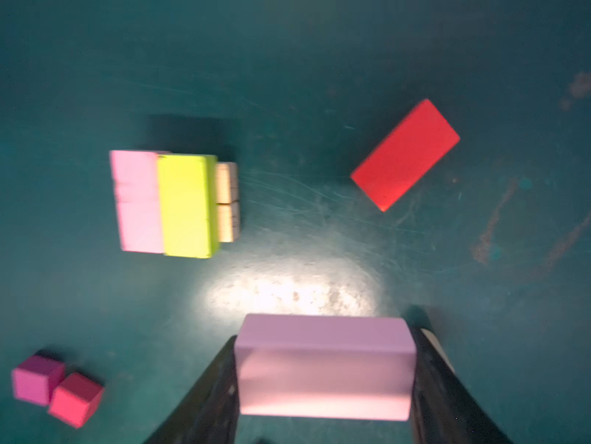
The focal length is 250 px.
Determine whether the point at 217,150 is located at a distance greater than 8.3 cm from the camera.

Yes.

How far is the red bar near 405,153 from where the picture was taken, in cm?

About 14.1 cm.

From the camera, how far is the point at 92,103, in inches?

About 7.1 in.

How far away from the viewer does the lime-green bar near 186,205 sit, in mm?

About 158 mm.

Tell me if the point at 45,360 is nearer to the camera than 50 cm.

Yes.

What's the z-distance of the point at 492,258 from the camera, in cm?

About 16.3 cm.

